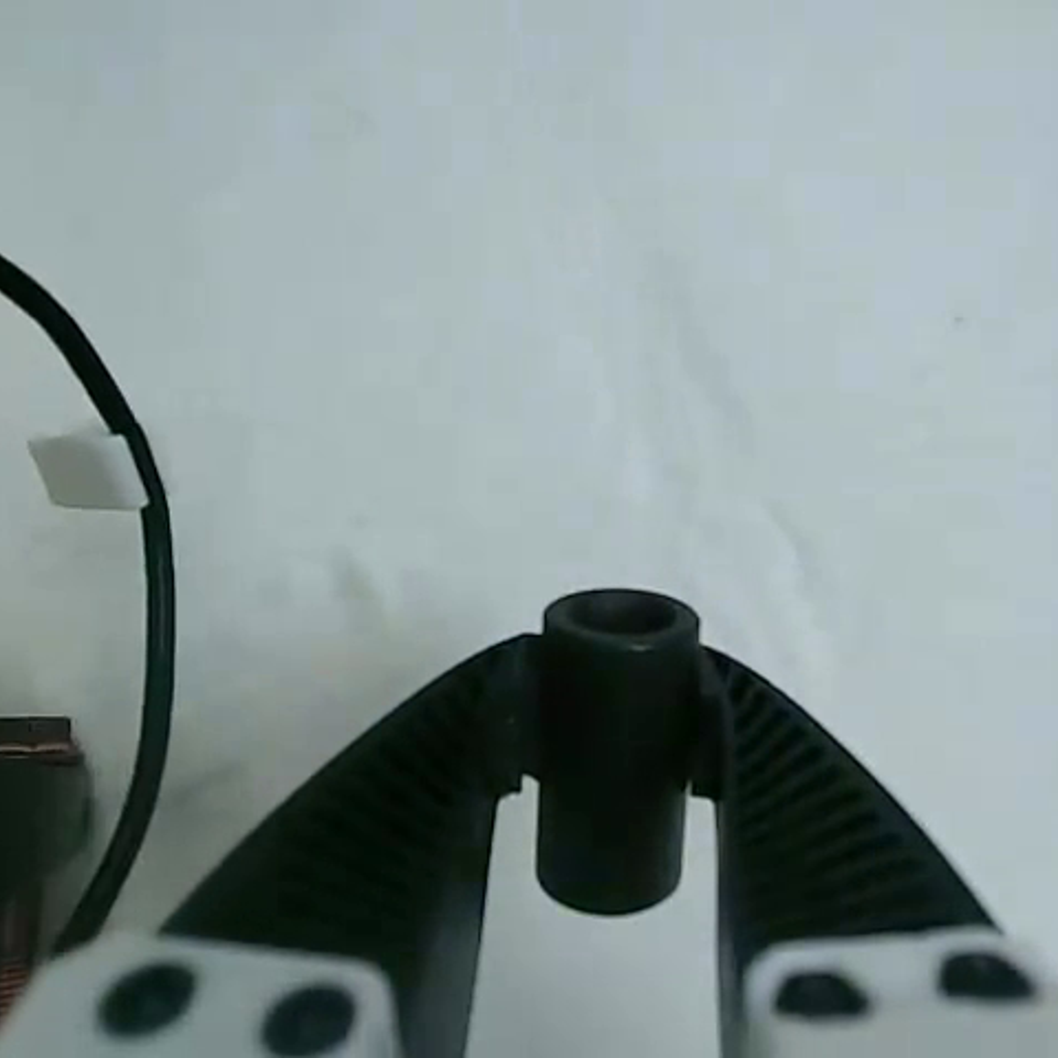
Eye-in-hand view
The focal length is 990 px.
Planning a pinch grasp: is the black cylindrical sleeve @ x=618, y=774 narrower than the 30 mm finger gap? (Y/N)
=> Y.
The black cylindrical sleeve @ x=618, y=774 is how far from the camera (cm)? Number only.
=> 12.2
